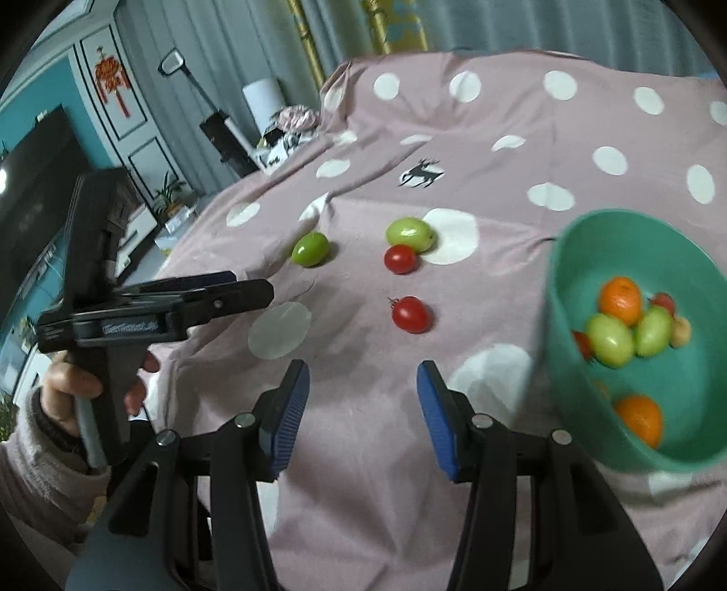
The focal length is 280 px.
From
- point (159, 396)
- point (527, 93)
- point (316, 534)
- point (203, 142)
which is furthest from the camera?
point (203, 142)

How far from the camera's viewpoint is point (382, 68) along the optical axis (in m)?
0.499

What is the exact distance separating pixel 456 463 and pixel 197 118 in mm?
2247

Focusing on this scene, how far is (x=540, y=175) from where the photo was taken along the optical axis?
0.327m

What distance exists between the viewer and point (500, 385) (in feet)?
0.493

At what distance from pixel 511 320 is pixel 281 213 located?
0.385 metres

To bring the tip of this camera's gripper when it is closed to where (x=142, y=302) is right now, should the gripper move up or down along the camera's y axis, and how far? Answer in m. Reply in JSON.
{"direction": "up", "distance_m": 0.034}

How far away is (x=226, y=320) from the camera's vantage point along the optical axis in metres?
0.272

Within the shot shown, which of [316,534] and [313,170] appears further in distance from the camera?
[313,170]

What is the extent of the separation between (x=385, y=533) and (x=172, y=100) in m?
2.481

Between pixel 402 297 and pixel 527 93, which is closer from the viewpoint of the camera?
pixel 402 297

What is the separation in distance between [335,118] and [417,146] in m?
0.260

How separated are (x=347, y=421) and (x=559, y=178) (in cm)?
41.9

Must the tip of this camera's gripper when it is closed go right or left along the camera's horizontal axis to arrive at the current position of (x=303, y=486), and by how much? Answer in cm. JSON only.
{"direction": "left", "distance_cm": 3.8}

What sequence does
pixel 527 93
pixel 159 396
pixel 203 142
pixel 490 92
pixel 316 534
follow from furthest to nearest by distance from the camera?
pixel 203 142
pixel 490 92
pixel 527 93
pixel 159 396
pixel 316 534

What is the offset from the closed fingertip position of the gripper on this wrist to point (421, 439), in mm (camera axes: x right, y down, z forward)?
(35, 57, 33)

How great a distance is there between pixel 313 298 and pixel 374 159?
0.329 metres

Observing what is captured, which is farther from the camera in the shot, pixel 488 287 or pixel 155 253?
pixel 155 253

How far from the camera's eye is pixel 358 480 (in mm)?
150

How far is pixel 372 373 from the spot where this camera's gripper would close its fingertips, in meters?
0.084

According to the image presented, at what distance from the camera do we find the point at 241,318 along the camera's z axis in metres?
0.282

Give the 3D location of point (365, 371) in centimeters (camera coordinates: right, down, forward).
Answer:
(0.0, 5.8, 21.3)

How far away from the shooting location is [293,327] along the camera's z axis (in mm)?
264

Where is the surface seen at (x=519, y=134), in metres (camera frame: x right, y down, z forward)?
(0.288, -0.305, 0.398)

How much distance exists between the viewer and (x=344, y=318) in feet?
0.838

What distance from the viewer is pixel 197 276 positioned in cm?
21.3

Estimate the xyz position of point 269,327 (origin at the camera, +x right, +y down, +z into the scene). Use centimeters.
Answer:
(-9.8, 3.1, 27.1)
